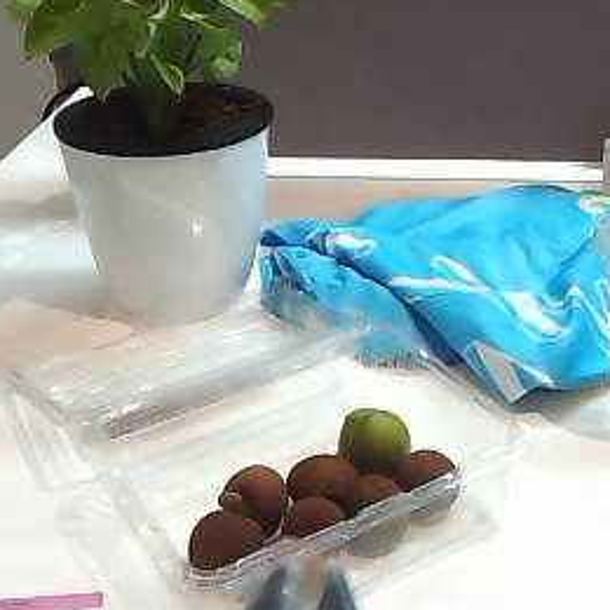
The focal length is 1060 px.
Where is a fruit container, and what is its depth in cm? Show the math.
Location: (148, 425)
Edges: (36, 461), (519, 443)
Span in the image = sqrt((519 - 36)^2 + (461 - 443)^2) = 483 px
True span ≈ 25.0 cm
Depth = focal length * true span / span in the image = 1060 * 25.0 / 483 = 54.9 cm
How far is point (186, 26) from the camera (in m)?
0.62
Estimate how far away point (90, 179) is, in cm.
63.3
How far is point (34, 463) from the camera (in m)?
0.55
